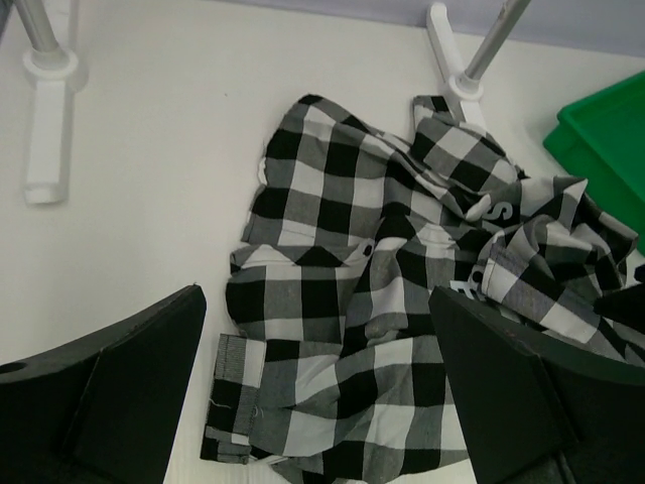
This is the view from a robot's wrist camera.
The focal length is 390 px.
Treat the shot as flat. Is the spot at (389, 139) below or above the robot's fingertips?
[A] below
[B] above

B

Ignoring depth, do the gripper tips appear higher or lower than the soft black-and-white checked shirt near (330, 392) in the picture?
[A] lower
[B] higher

B

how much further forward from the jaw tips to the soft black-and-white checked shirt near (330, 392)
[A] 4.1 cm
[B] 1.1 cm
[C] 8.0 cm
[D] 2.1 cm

A

